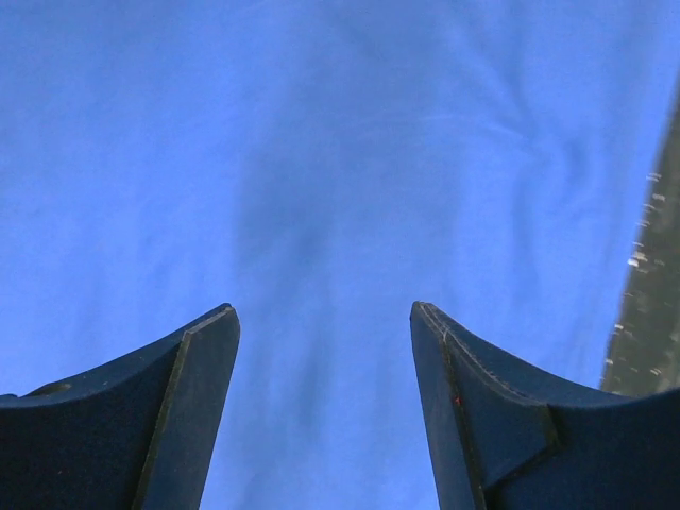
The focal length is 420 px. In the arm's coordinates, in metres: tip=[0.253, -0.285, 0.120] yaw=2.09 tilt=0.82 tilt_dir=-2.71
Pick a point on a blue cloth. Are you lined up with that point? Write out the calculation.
Blue cloth: pixel (317, 165)
Spot straight below the gripper: (314, 282)
Error right in the picture: about 0.001 m
Error up in the picture: about 0.067 m
Picture right, in the arm's axes = (cos(yaw), sin(yaw)) = (cos(2.09), sin(2.09)) = (-0.496, 0.868)
Picture up, in the arm's axes = (-sin(yaw), cos(yaw)) = (-0.868, -0.496)
Move = error right * picture right + error up * picture up = 0.001 * (-0.496, 0.868) + 0.067 * (-0.868, -0.496) = (-0.059, -0.032) m
Target = tip + move = (0.253, -0.285) + (-0.059, -0.032) = (0.194, -0.317) m
Length of the move = sqrt((-0.059)^2 + (-0.032)^2) = 0.067 m
Lined up (within 0.02 m)? 0.067 >= 0.02, so no
